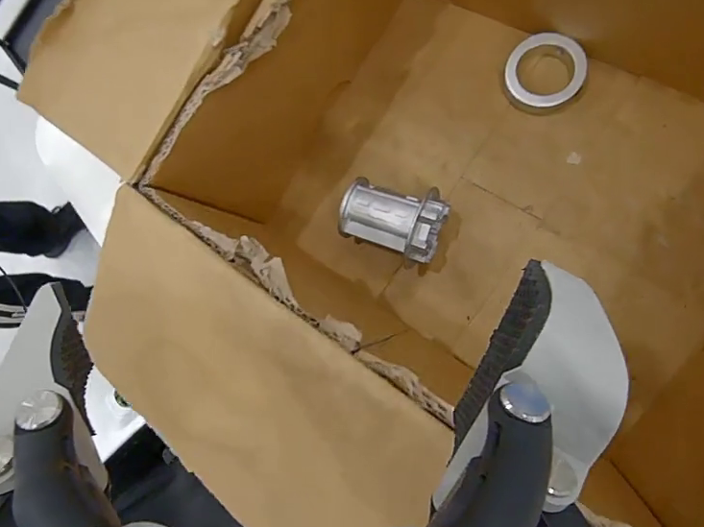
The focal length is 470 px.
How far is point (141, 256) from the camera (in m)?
0.259
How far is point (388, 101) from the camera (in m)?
0.355
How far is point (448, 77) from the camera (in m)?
0.338
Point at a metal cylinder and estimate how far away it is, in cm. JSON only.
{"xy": [375, 214], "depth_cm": 31.0}
